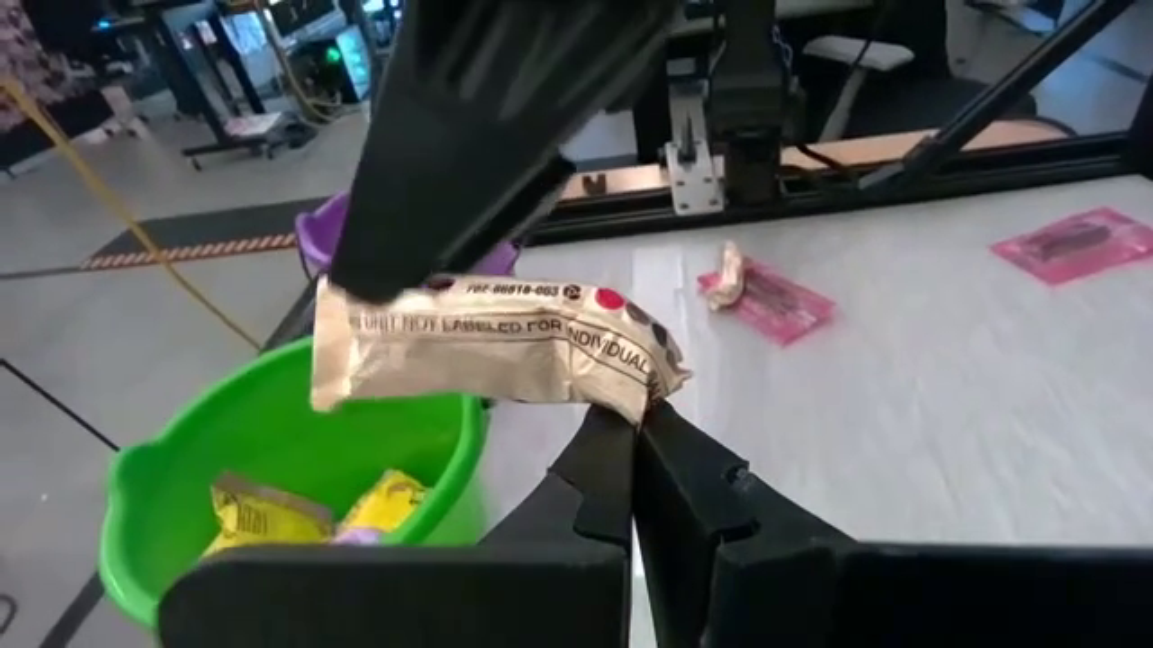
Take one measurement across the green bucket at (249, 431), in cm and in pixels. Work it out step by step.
Physical span ≈ 16.4 cm
Edge pixels: (107, 516), (483, 415)
Apparent span = √((483 − 107)² + (516 − 415)²) = 389 px
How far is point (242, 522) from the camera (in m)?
0.282
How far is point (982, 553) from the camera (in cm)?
3.5
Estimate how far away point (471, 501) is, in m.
0.263
